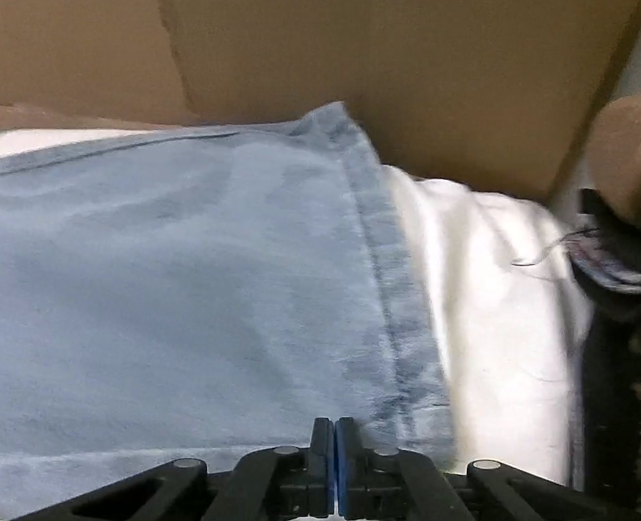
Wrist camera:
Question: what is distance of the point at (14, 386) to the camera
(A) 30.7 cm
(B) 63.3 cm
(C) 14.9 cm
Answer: C

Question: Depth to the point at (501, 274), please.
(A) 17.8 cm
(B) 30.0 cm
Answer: A

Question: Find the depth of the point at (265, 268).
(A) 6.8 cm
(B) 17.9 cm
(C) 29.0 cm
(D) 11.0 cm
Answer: B

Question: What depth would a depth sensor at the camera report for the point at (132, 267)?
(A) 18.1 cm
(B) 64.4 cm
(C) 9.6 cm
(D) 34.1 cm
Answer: A

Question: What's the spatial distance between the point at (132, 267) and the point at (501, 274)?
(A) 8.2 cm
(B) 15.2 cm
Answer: B

